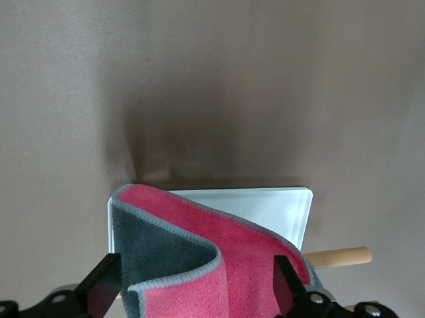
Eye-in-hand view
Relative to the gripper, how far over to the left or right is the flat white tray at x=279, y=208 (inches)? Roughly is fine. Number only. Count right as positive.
+4
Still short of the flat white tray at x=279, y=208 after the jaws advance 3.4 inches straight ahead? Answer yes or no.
Yes
